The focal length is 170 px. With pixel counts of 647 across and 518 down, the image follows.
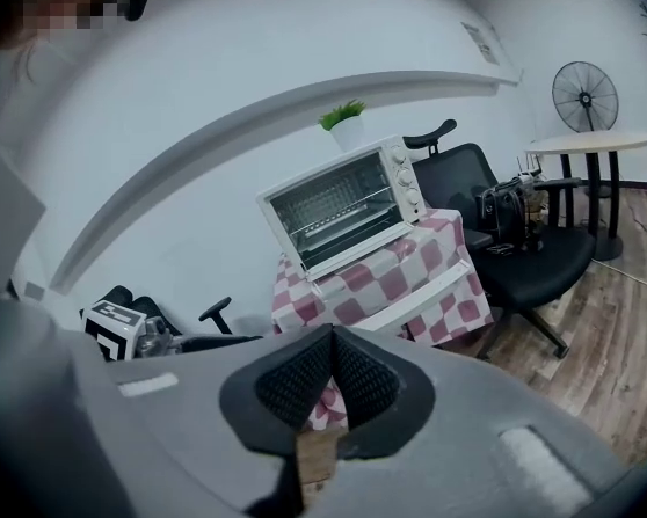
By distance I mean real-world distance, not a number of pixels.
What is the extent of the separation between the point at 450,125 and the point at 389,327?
1110mm

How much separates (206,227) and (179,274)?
356 mm

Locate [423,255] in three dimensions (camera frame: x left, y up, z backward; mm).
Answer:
(-262, 6, -419)

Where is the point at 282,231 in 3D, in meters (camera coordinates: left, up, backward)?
(0.103, 0.069, -0.429)

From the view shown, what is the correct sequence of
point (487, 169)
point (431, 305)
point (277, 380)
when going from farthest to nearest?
1. point (487, 169)
2. point (431, 305)
3. point (277, 380)

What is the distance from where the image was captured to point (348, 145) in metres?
0.451

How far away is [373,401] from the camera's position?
0.228 ft

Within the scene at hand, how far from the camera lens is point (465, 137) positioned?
94.1 centimetres

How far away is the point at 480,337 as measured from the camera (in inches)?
25.94

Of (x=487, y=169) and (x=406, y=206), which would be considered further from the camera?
(x=487, y=169)

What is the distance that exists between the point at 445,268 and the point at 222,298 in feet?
3.697

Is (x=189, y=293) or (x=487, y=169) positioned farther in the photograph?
(x=189, y=293)

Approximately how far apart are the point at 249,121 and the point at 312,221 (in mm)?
690

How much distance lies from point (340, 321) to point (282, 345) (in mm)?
360

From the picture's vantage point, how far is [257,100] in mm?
603

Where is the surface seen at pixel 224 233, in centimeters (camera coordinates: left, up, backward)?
(54.5, 13.3, -89.3)

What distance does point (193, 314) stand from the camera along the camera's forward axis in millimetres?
987

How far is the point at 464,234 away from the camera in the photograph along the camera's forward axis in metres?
0.438

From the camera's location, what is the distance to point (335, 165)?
39.1 cm

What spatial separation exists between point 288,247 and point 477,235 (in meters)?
0.537

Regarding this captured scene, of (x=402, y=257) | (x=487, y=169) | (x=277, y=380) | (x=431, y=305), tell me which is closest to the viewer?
(x=277, y=380)

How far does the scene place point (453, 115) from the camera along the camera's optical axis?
887 mm
